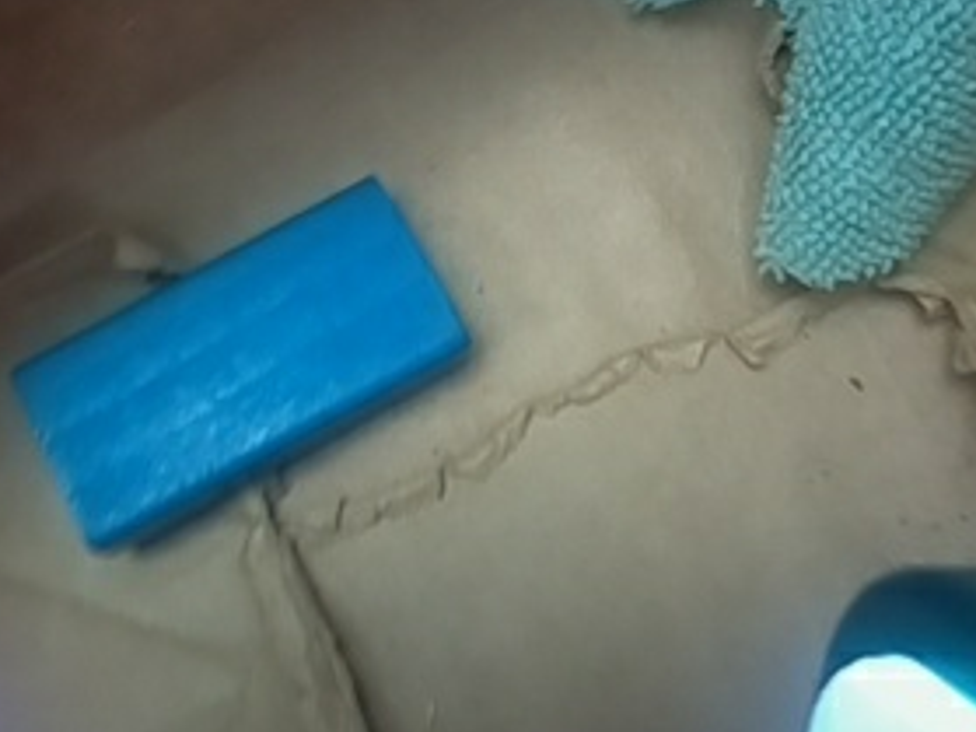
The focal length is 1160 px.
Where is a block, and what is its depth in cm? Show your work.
Position in the image: (327, 320)
Edges: (54, 468), (428, 263)
Apparent span = sqrt((428 - 54)**2 + (468 - 263)**2) = 426 px
Actual span ~ 6.3 cm
Distance from the camera = focal length * actual span / apparent span = 1160 * 6.3 / 426 = 17.2 cm
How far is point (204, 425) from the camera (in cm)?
17.0
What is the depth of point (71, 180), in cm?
19.7
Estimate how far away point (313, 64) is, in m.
0.20
